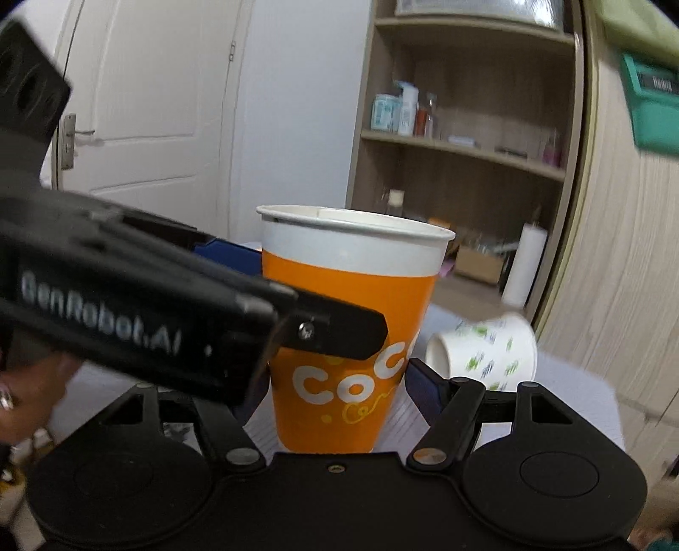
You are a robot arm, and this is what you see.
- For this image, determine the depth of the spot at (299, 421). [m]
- It's about 0.12 m away.
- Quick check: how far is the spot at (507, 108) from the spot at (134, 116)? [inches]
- The distance is about 49 in.
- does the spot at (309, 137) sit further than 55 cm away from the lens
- yep
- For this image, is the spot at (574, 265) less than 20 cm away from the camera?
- nope
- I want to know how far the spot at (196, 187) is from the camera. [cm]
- Somewhere near 123 cm.
